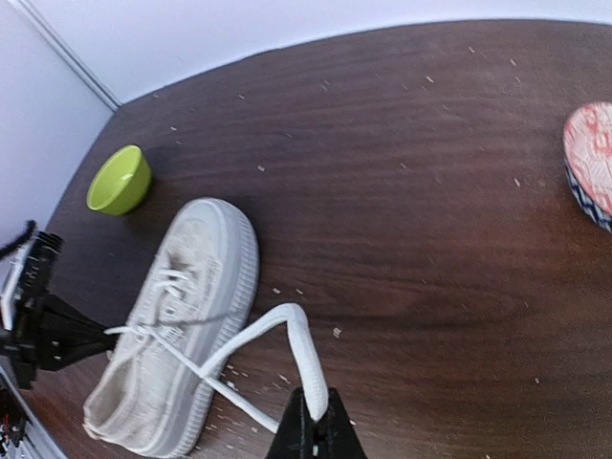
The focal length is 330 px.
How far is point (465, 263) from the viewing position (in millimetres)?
226

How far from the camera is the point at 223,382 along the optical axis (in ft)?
0.81

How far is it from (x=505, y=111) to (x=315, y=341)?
0.949 ft

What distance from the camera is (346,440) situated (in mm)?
63

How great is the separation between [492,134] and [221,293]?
0.29 meters

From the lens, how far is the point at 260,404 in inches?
9.00

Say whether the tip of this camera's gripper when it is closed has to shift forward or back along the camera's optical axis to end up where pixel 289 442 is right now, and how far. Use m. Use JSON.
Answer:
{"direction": "back", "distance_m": 0.029}

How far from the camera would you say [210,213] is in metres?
0.28

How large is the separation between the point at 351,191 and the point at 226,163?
7.06 inches

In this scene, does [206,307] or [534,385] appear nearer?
[534,385]

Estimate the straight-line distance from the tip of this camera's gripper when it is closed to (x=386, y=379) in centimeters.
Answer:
13.6

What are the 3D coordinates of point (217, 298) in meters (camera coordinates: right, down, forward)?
(-0.074, 0.057, 0.248)

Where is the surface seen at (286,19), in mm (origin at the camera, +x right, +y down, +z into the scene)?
(-43, -370, 494)

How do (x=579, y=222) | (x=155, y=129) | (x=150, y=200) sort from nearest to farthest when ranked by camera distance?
(x=579, y=222)
(x=150, y=200)
(x=155, y=129)

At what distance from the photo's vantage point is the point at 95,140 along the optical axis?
68.8 cm

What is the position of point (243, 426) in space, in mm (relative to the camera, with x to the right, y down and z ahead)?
(-54, 159, 223)

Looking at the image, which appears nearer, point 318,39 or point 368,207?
point 368,207

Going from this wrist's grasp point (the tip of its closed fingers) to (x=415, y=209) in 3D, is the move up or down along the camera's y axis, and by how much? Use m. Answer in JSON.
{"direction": "up", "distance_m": 0.070}

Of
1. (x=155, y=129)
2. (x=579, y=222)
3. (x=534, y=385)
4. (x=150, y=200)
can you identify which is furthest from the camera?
(x=155, y=129)

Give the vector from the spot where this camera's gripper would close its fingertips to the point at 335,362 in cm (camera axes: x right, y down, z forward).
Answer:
(1.6, 4.6, 13.5)

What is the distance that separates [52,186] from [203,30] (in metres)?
0.51

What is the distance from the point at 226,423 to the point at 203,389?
0.04 meters

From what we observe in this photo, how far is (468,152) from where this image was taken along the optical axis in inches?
10.73

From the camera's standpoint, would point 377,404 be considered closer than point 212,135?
Yes

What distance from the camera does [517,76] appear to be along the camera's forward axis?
295mm

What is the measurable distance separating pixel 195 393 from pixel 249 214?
184mm

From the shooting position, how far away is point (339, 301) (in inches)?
9.86
